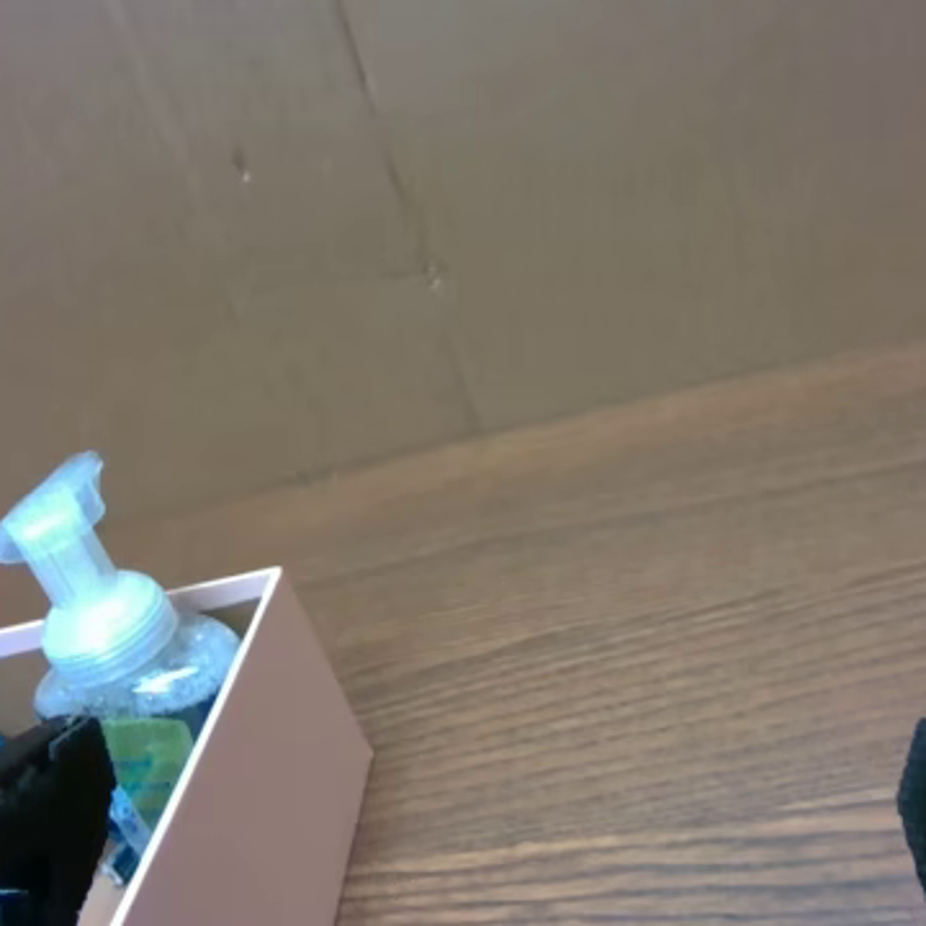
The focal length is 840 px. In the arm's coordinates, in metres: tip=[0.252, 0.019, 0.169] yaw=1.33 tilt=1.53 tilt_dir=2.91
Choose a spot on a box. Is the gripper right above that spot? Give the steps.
Box: at (253, 837)
Where the gripper would land: below the image
Error right in the image ≈ -0.115 m
Error up in the image ≈ 0.110 m
Image right, in the arm's axes = (cos(yaw), sin(yaw)) = (cos(1.33), sin(1.33)) = (0.238, 0.971)
Image up, in the arm's axes = (-sin(yaw), cos(yaw)) = (-0.971, 0.238)
Move = error right × image right + error up × image up = -0.115 × (0.238, 0.971) + 0.110 × (-0.971, 0.238) = (-0.134, -0.085) m
Target = tip + move = (0.252, 0.019) + (-0.134, -0.085) = (0.118, -0.066) m
Length of the move = √((-0.134)² + (-0.085)²) = 0.159 m
Lined up (within 0.02 m)? 0.159 ≥ 0.02, so no
